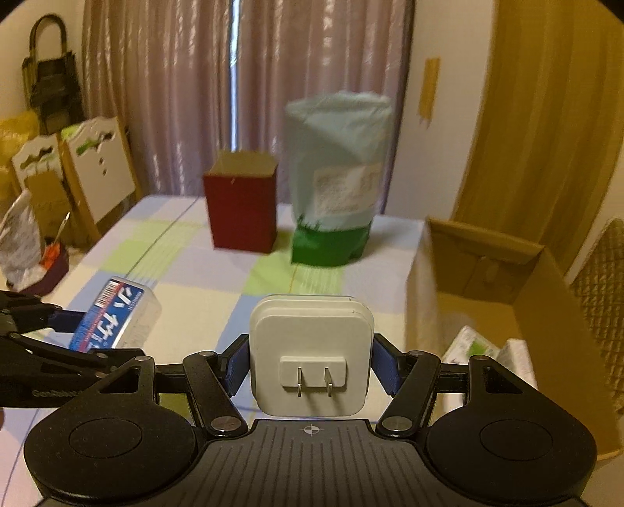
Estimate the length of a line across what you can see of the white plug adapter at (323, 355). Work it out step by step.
Actual size ≈ 4.8 cm
Opposite edges: (250, 355), (370, 356)
Size in the image = √((370 − 250)² + (356 − 355)²) = 120 px
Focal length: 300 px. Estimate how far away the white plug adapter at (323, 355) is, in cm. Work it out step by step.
Depth = focal length × actual size / size in the image = 300 × 4.8 / 120 = 12.0 cm
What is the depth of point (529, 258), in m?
0.368
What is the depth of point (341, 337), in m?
0.111
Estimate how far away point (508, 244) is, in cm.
36.9
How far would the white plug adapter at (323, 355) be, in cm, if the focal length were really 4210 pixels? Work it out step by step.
Depth = focal length × actual size / size in the image = 4210 × 4.8 / 120 = 168.4 cm
